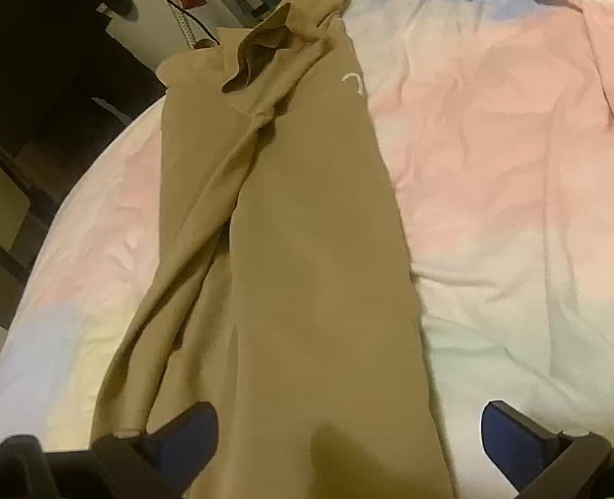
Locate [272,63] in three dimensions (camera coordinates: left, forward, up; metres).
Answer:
(0.036, 0.462, 0.186)

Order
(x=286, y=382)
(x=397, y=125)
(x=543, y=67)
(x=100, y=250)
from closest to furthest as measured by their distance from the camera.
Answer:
(x=286, y=382) → (x=543, y=67) → (x=397, y=125) → (x=100, y=250)

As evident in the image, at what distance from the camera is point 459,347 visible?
0.206 m

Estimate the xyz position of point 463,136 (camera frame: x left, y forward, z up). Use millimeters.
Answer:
(-95, 288, 72)

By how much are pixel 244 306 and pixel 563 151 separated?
19.2cm

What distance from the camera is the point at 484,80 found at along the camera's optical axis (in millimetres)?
309

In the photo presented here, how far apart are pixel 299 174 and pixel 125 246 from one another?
0.759 feet

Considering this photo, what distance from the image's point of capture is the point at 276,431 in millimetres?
210

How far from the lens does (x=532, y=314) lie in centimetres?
19.3

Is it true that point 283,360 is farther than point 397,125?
No

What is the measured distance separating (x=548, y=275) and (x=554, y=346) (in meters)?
0.034

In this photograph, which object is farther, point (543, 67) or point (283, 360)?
point (543, 67)

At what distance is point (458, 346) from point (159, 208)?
36.1cm

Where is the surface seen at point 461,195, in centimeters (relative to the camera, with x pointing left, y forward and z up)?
(-8.4, 25.9, 3.1)

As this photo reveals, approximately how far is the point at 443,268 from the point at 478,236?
0.025 metres

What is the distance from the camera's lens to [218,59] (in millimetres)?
538

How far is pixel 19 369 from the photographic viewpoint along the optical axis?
49.5 cm

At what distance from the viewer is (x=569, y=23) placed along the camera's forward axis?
0.961ft

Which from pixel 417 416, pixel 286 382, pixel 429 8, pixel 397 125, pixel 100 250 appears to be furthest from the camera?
pixel 100 250

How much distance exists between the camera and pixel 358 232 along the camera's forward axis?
0.276 meters

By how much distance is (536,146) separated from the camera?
0.246 m

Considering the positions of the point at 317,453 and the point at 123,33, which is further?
the point at 123,33

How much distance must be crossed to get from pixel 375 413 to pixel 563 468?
13.0cm
